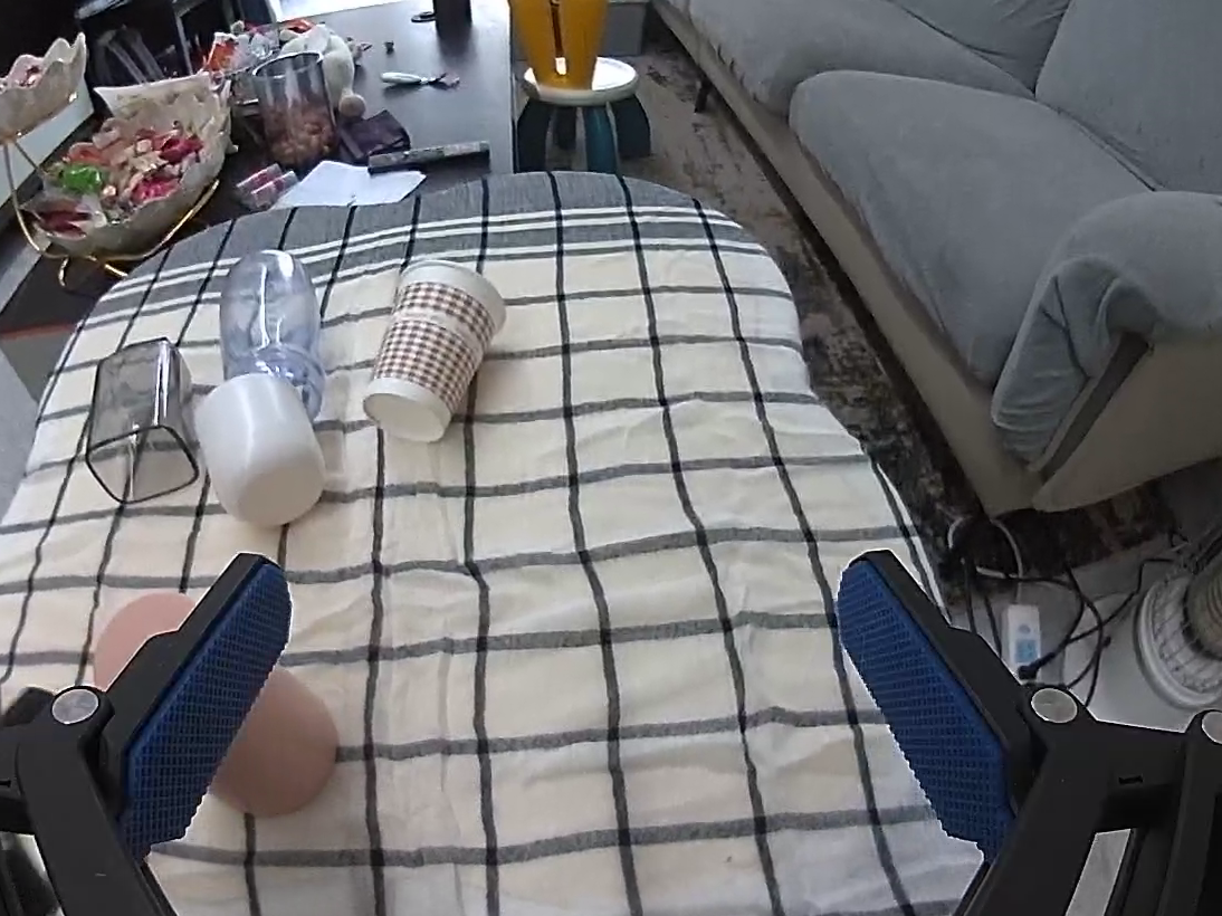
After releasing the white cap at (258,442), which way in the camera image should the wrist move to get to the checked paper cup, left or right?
right
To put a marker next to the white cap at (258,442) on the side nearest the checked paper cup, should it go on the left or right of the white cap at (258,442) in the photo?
right
